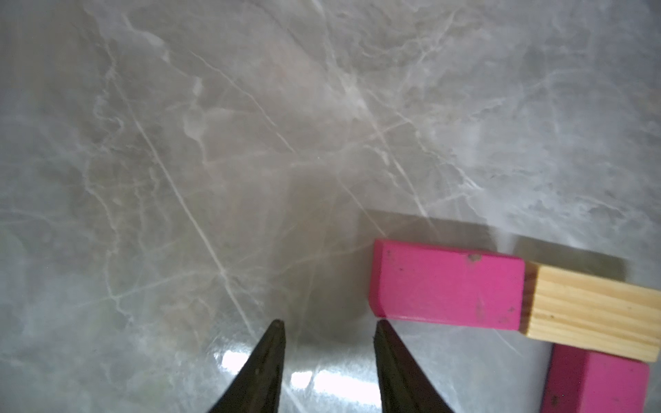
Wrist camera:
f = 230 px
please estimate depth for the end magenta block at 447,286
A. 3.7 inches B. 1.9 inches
A
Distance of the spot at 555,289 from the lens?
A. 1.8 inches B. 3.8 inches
B
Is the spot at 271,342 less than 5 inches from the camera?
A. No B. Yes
B
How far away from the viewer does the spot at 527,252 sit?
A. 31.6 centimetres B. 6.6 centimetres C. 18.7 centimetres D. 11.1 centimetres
D
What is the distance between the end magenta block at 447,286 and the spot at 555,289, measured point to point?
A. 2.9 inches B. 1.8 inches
B
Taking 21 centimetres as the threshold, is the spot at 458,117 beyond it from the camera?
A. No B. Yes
A
